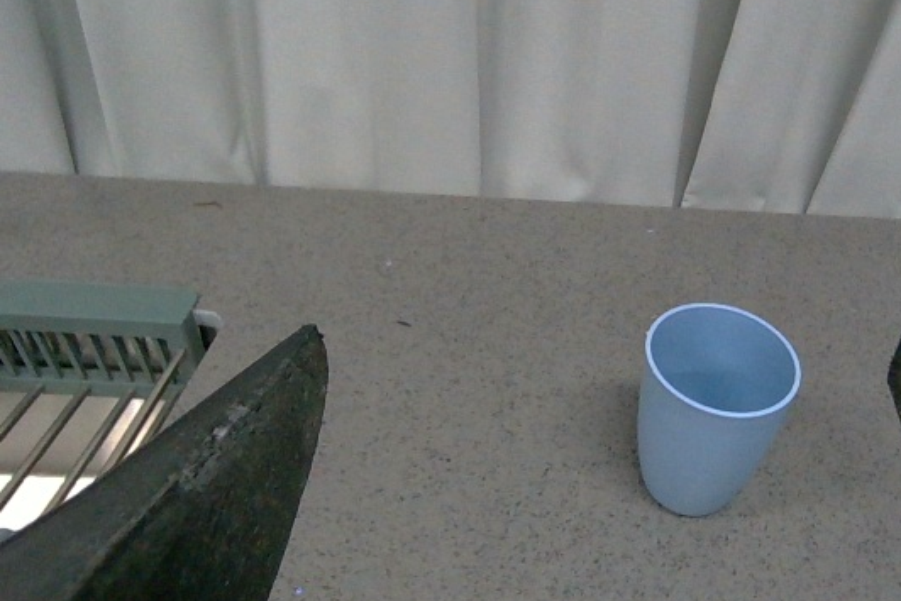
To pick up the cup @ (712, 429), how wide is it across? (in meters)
0.072
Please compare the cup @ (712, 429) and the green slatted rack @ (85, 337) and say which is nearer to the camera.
cup
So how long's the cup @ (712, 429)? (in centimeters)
11.6
